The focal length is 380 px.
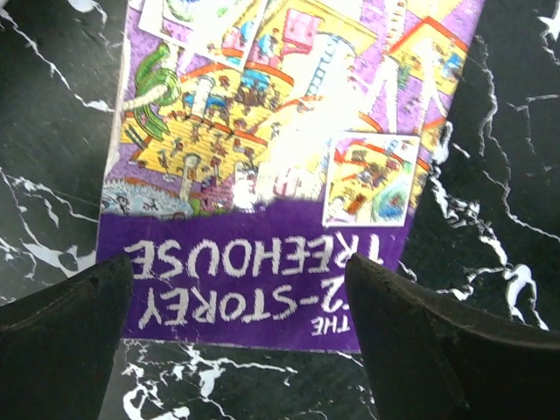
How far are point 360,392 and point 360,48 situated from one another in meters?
0.18

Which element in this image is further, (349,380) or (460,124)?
(349,380)

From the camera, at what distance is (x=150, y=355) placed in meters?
0.18

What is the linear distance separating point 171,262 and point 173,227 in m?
0.01

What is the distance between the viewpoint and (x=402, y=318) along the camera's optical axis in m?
0.10

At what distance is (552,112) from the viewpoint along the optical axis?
0.682ft

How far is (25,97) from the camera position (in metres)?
0.14

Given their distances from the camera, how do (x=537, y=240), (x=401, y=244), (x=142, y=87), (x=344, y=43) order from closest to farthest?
(x=142, y=87), (x=344, y=43), (x=401, y=244), (x=537, y=240)

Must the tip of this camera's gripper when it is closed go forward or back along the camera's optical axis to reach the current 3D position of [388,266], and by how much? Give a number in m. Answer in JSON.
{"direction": "forward", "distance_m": 0.028}

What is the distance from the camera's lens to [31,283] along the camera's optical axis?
0.15m

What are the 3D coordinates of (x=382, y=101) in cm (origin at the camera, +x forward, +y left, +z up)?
(15.4, -4.0, 4.3)

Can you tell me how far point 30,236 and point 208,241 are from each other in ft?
0.26

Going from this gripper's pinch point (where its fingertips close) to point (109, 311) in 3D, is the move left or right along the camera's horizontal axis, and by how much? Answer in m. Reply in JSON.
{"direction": "left", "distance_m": 0.039}

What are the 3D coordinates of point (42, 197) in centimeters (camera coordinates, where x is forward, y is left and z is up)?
(14.7, 9.8, 0.5)

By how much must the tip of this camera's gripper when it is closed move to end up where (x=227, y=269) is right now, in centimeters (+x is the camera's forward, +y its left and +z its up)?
(0.2, 0.4, -0.5)

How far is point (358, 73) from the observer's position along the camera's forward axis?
0.484 ft

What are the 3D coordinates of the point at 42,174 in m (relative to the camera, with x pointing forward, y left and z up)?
(0.145, 0.097, 0.015)

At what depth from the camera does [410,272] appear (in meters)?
0.21

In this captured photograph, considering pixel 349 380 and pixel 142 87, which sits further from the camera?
pixel 349 380

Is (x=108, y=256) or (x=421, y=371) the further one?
(x=108, y=256)

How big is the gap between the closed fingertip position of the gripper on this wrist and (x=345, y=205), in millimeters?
50

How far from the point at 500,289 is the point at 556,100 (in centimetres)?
10.6

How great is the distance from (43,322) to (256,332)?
0.10m

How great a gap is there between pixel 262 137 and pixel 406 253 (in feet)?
0.36

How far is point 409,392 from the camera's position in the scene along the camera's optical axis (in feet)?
0.31

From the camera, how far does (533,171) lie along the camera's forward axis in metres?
0.21

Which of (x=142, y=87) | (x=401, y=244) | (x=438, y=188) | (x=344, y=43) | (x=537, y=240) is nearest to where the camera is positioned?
(x=142, y=87)
